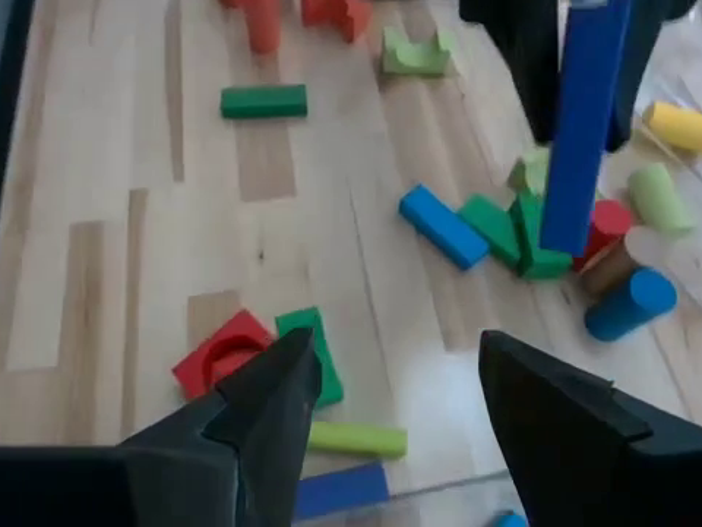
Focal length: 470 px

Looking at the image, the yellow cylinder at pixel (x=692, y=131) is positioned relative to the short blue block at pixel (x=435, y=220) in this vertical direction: up.
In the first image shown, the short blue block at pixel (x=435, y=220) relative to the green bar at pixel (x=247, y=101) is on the right.
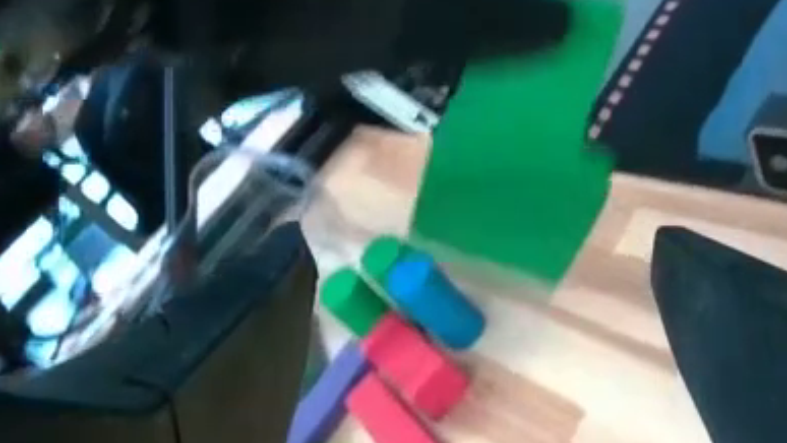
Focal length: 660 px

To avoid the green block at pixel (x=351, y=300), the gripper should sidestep right.
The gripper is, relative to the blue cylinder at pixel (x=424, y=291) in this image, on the right.
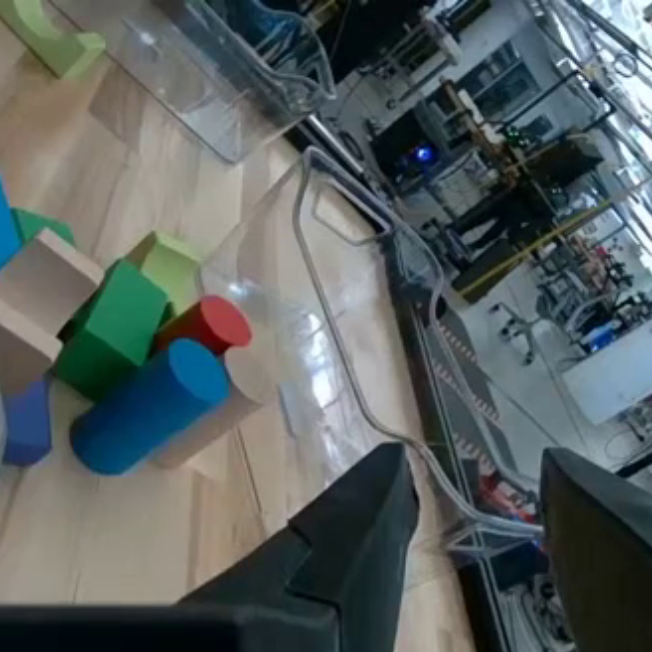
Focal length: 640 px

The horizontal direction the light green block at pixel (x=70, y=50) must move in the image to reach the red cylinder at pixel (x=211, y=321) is right.
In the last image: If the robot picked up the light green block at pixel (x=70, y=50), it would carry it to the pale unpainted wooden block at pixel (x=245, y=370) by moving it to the right in the frame.
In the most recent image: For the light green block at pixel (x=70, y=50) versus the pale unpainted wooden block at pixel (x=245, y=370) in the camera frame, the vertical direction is up.
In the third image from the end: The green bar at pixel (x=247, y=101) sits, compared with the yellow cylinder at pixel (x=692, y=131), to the left in the photo.
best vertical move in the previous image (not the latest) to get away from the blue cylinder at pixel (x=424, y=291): up
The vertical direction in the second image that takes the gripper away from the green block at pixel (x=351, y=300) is up.
